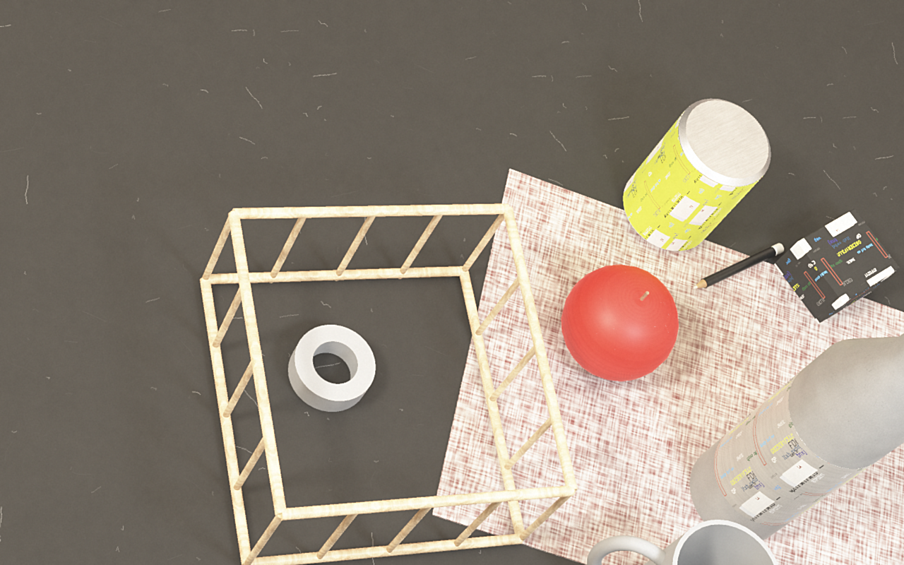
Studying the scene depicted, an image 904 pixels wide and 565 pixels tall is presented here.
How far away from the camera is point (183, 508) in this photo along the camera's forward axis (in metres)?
1.14

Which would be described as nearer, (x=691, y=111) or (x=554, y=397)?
(x=554, y=397)

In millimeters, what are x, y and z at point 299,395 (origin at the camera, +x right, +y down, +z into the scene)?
(-104, 77, 1200)

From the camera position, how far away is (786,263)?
1371 mm

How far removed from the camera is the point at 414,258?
124.2 centimetres

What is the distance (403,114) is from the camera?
4.388 feet

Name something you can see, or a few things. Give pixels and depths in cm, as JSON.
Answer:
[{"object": "can", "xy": [696, 174], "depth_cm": 126.8}, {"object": "pen", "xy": [740, 266], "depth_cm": 136.2}]

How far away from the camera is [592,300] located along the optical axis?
123.4cm

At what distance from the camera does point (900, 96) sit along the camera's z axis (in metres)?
1.51

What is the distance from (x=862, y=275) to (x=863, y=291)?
1.3cm

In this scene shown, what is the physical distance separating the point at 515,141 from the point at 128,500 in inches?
16.70

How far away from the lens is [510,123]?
53.77 inches

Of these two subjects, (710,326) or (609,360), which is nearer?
(609,360)

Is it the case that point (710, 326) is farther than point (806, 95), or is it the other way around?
point (806, 95)

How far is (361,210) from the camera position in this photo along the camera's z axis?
3.814 feet

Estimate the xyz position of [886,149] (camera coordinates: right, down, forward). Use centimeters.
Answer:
(36.5, -11.2, 147.9)

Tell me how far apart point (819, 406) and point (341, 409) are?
321 millimetres

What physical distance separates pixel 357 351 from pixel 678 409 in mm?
251
